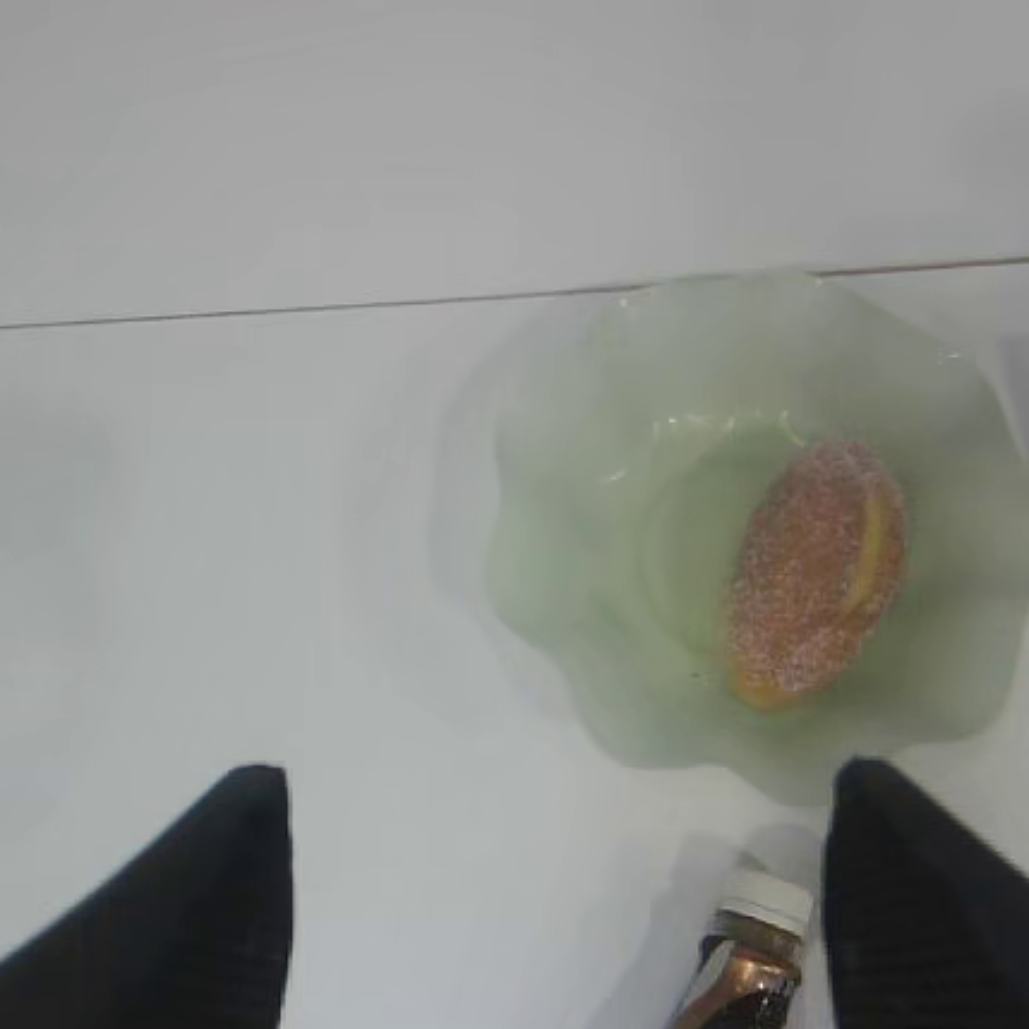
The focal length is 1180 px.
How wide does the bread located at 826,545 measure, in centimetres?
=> 5.8 cm.
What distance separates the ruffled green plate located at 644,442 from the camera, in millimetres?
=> 518 mm.
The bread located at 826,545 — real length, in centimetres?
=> 11.2 cm.
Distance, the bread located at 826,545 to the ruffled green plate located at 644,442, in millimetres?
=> 106 mm.
